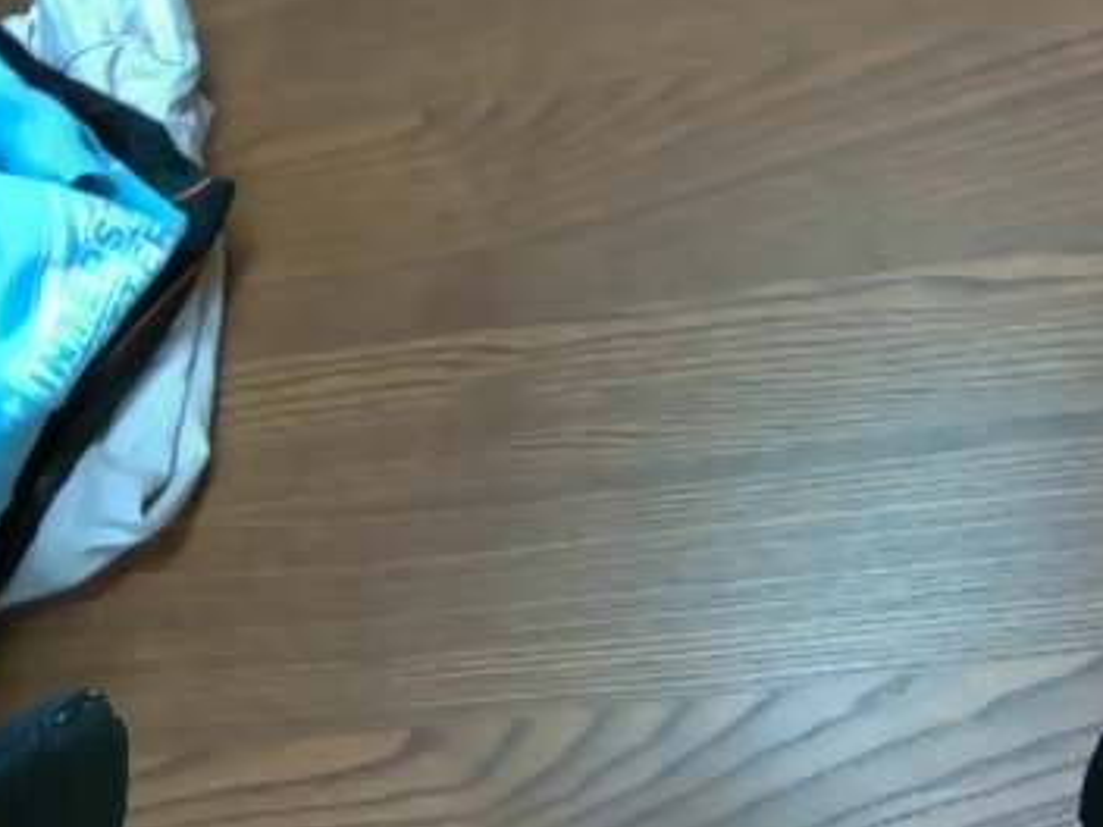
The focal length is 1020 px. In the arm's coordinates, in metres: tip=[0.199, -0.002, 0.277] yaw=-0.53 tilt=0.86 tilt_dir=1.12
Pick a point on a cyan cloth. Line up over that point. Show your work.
Cyan cloth: at (36, 233)
Going straight down, the gripper lands at: (683, 806)
Error right in the image ≈ -0.213 m
Error up in the image ≈ 0.176 m
Image right, in the arm's axes = (cos(yaw), sin(yaw)) = (cos(-0.53), sin(-0.53)) = (0.863, -0.506)
Image up, in the arm's axes = (-sin(yaw), cos(yaw)) = (0.506, 0.863)
Move = error right × image right + error up × image up = -0.213 × (0.863, -0.506) + 0.176 × (0.506, 0.863) = (-0.095, 0.260) m
New position = tip + move = (0.199, -0.002) + (-0.095, 0.260) = (0.104, 0.258) m
Length of the move = √((-0.095)² + 0.260²) = 0.277 m
Lined up before the move (within 0.02 m)? 0.277 ≥ 0.02, so no
